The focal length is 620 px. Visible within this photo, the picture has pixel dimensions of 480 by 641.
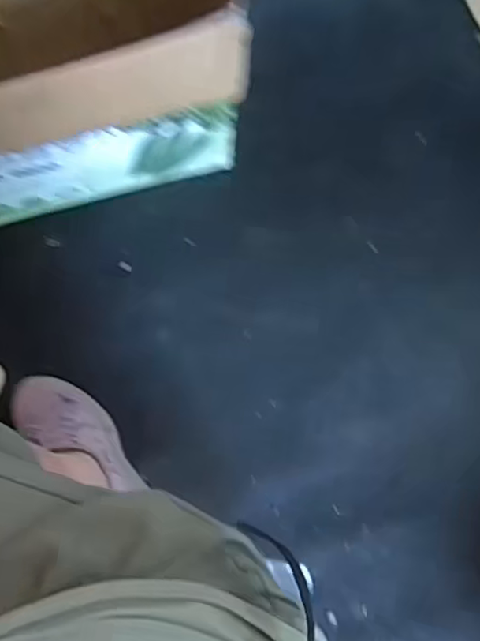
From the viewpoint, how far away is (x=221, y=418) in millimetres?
758

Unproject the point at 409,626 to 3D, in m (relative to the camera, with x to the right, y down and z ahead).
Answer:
(0.198, 0.359, 0.700)

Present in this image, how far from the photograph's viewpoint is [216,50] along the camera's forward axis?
0.592 metres

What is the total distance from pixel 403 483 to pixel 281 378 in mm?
192

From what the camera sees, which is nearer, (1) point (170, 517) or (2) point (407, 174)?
(1) point (170, 517)

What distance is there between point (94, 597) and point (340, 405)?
1.632 ft

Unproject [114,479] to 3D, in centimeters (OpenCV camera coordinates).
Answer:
(-13.1, 16.6, 61.5)

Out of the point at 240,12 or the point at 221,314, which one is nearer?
the point at 240,12

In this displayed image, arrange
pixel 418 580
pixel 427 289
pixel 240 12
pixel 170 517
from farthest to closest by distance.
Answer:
pixel 427 289 → pixel 418 580 → pixel 240 12 → pixel 170 517

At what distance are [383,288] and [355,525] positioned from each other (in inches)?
11.56

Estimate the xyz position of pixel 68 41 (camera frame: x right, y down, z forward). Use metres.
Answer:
(-0.198, -0.310, 0.730)

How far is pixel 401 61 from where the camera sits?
0.872m

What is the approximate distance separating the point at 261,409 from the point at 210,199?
10.95 inches

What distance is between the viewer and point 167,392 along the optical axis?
0.752 m

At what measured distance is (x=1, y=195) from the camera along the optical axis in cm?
70.9

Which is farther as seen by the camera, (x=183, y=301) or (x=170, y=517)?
(x=183, y=301)

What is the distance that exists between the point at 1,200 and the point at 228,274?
0.931ft

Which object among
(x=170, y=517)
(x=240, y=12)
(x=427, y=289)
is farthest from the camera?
(x=427, y=289)

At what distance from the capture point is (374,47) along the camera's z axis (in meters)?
0.875

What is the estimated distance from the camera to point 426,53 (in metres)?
0.873

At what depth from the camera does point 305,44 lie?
2.818ft

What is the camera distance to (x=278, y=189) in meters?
0.822

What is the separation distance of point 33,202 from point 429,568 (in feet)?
2.103
